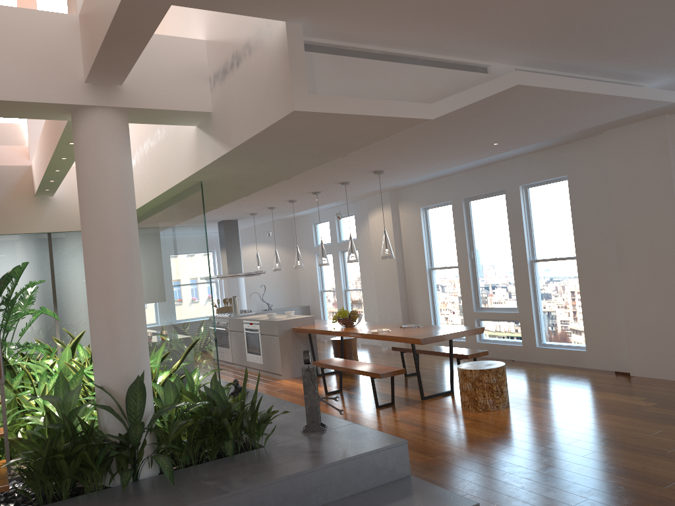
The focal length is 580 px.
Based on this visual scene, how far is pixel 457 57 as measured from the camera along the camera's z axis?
11.8ft

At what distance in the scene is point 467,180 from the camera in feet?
27.9

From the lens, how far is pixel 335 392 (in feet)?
23.0

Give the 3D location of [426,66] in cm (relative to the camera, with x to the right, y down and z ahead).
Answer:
(53, -111, 348)

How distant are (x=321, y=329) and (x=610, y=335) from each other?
3510 millimetres

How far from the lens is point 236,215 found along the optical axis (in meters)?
9.74

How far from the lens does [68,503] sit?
3138mm

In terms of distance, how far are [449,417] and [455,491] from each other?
1756 mm

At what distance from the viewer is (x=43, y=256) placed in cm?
717

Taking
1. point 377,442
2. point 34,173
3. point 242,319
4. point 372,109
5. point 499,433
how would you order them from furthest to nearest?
point 242,319 → point 34,173 → point 499,433 → point 377,442 → point 372,109

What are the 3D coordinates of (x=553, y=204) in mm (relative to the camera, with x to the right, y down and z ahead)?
(2732, -613, 7398)

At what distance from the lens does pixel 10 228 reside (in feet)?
22.8

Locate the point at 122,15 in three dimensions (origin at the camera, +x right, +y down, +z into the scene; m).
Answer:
(-0.97, -1.07, 2.62)

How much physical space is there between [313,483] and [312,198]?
18.2ft

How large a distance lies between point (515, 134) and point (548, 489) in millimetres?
3017

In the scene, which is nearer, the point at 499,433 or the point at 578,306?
the point at 499,433

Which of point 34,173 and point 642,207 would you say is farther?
point 34,173

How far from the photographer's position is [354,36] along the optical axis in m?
3.12

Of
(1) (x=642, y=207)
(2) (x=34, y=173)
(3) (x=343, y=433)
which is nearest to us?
(3) (x=343, y=433)

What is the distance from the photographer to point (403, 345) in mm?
7727

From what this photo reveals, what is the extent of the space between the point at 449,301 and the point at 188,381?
567cm

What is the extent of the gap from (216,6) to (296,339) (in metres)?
6.21

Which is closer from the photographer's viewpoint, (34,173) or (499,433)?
(499,433)
